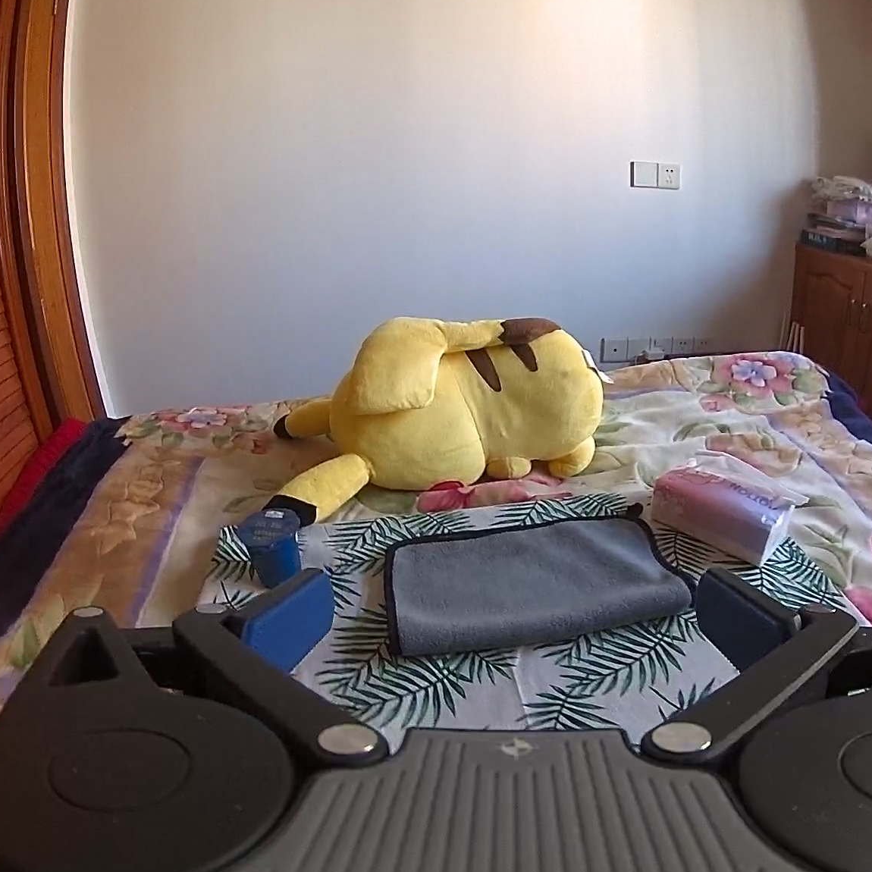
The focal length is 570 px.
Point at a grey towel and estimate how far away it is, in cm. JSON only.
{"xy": [566, 579], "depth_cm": 55.4}
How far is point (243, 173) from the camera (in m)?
1.39
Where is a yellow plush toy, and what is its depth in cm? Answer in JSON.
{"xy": [435, 401], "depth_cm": 72.4}
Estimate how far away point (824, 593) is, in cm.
52.8
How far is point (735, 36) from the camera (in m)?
1.42
